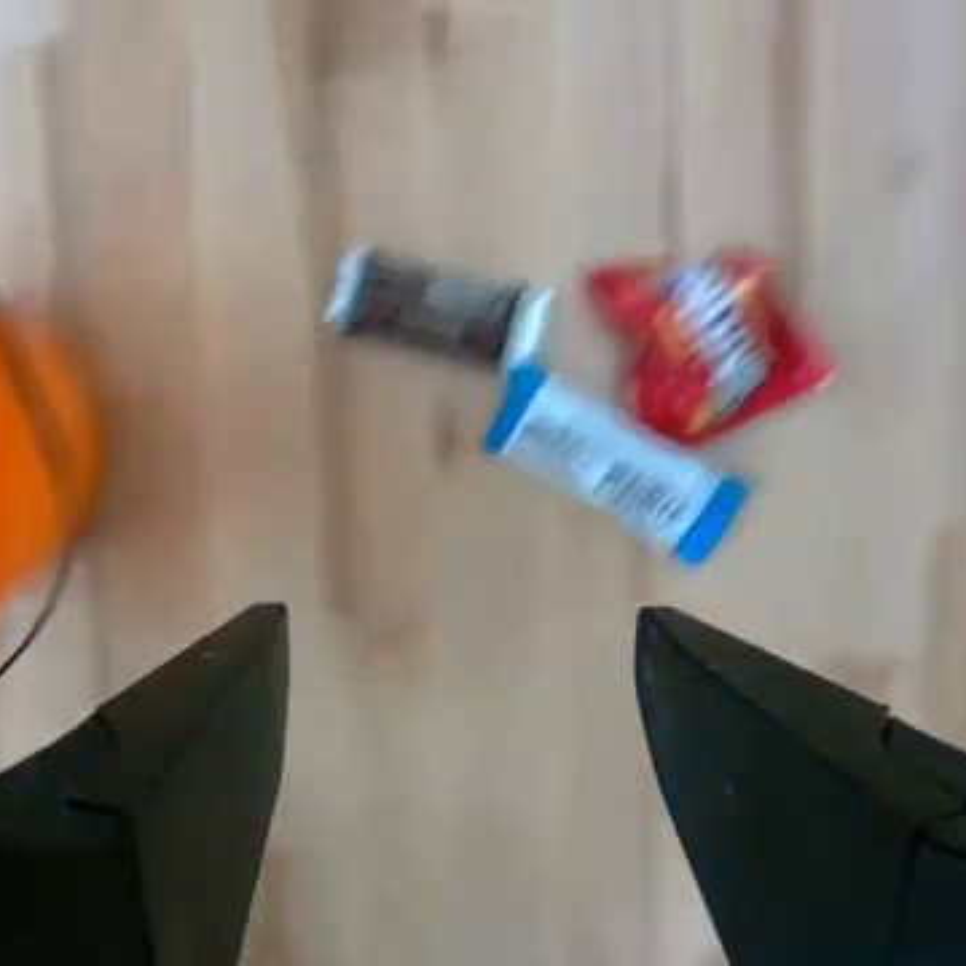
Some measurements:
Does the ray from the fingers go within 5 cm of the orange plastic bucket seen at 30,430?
No.
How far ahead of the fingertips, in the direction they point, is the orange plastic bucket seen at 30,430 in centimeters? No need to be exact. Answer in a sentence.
I'd say 13 cm.
